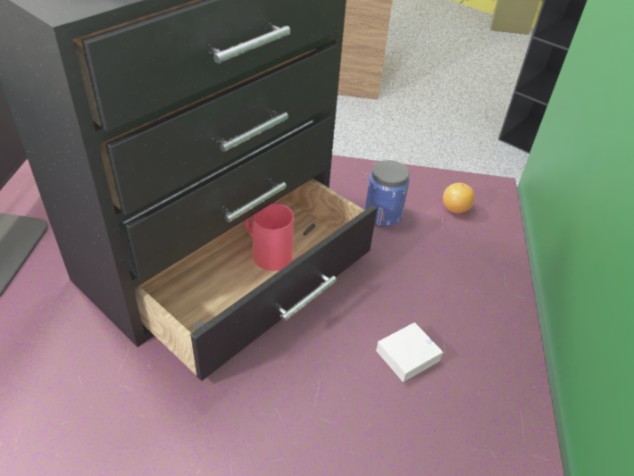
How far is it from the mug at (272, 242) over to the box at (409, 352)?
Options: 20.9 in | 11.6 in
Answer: 11.6 in
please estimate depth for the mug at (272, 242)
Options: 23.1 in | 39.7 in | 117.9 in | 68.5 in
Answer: 39.7 in
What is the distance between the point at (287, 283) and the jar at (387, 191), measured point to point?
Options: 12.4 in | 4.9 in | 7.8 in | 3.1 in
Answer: 12.4 in
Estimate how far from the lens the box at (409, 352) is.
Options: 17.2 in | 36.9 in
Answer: 36.9 in
